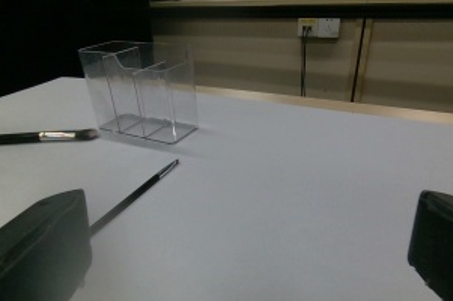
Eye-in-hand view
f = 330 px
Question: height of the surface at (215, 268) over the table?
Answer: 0.0 cm

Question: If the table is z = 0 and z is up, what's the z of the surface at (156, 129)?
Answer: 1.8 cm

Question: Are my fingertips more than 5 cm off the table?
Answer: yes

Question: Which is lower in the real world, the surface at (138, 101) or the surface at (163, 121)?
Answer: the surface at (163, 121)

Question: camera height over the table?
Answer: 16.2 cm

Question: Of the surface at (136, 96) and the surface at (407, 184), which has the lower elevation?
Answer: the surface at (407, 184)

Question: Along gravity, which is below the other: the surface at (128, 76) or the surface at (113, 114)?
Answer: the surface at (113, 114)

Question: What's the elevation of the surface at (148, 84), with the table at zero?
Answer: 7.1 cm

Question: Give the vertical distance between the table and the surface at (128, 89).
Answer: 6.2 cm

